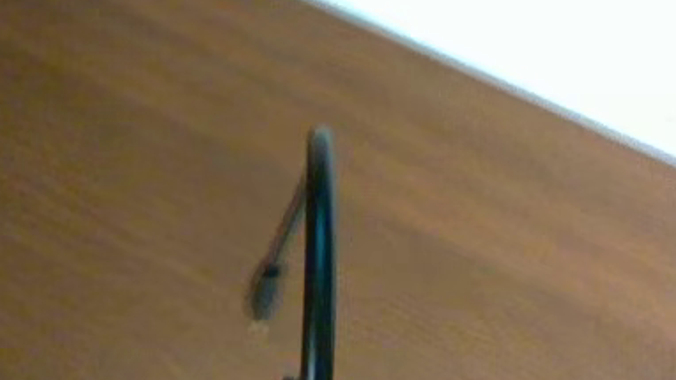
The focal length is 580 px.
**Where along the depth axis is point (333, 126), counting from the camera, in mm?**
460

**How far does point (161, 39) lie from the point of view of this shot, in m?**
0.470

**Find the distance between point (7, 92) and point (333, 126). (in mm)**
252

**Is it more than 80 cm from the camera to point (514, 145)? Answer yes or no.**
No

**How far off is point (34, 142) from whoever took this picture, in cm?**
42.6

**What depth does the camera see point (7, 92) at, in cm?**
43.8

